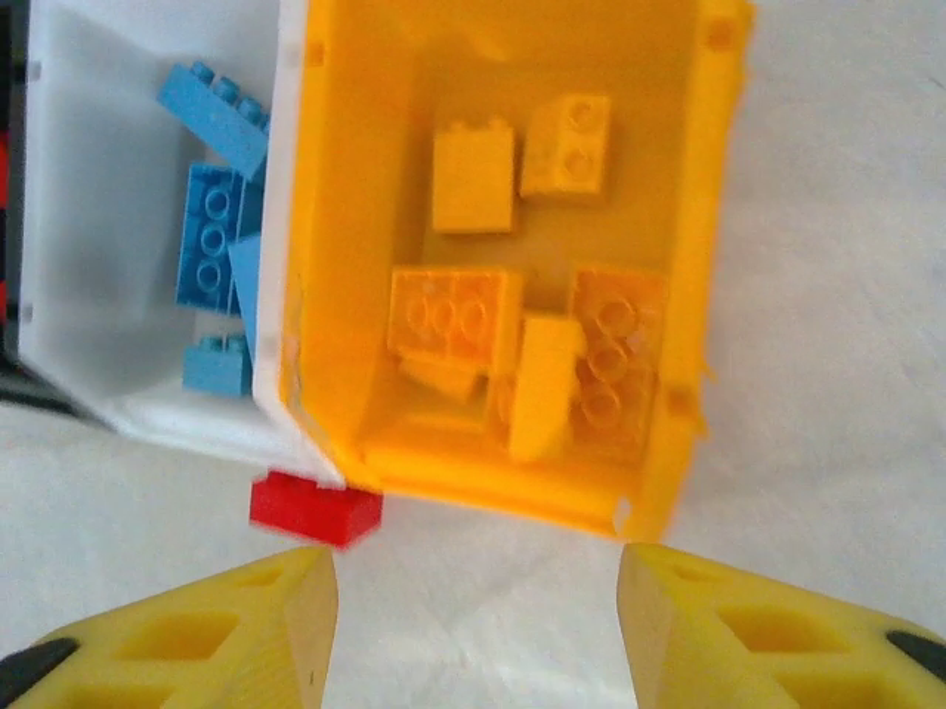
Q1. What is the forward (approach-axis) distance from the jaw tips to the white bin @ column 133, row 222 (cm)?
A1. 18.1 centimetres.

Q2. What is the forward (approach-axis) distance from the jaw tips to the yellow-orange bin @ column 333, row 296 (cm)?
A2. 10.9 centimetres.

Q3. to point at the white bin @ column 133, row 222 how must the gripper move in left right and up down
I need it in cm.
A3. Left: 14.6 centimetres; up: 1.5 centimetres.

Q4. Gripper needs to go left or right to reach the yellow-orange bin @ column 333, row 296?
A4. Left.

